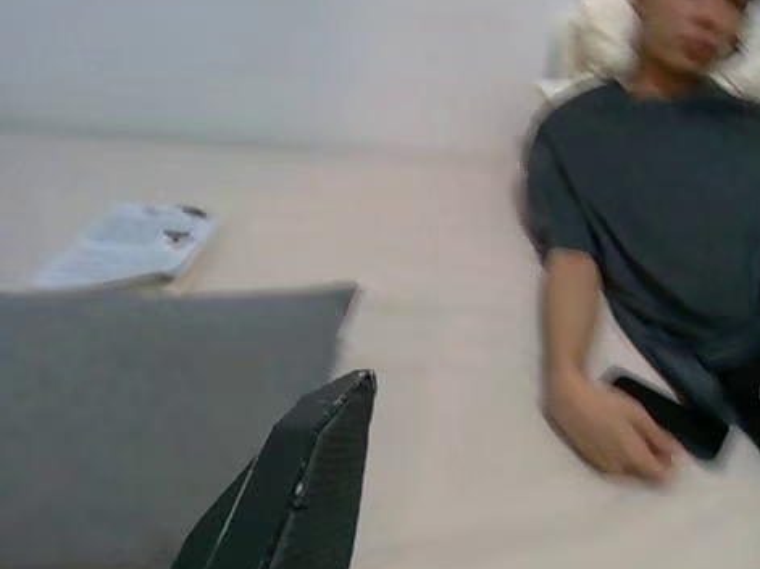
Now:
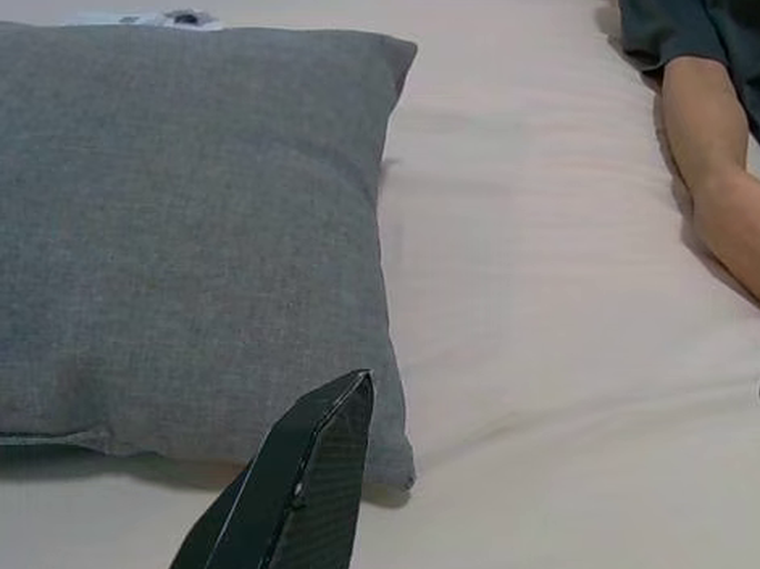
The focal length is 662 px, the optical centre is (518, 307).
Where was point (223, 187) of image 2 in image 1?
[237, 427]
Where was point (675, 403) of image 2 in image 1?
[511, 538]
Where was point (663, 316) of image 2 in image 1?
[515, 472]
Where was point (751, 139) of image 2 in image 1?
[607, 315]
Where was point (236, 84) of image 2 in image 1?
[243, 350]
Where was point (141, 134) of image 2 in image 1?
[190, 395]
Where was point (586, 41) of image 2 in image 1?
[499, 217]
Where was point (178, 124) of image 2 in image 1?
[210, 385]
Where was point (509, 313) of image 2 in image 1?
[412, 472]
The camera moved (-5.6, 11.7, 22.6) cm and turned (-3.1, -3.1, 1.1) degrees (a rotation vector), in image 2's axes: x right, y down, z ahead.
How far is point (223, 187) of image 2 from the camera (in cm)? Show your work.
Match in image 1: (237, 427)
Lens distortion: small
With the camera's turn undone = (237, 427) rotated by (3.1, 3.1, -1.1) degrees = (282, 393)
Parallax in y = 393 - 187 = 206 px
Pixels from centre = 393 - 307 = 86 px
Depth = (focal length · move down - pixels from centre · move ahead) / parallax = (662 · 11.7 - 86 · 22.6) / 206 = (7745.4 - 1943.6) / 206 = 5801.8 / 206 = 28.2 cm
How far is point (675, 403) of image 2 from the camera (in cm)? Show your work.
Match in image 1: (511, 538)
Lens distortion: small
With the camera's turn undone = (511, 538) rotated by (3.1, 3.1, -1.1) degrees = (551, 498)
Parallax in x = 551 - 675 = -124 px
Pixels from centre = 551 - 518 = 33 px
Depth = (focal length · move right - pixels from centre · move ahead) / parallax = (662 · (-5.6) - 33 · 22.6) / (-124) = (-3707.2 - 745.8) / (-124) = -4453 / (-124) = 35.9 cm
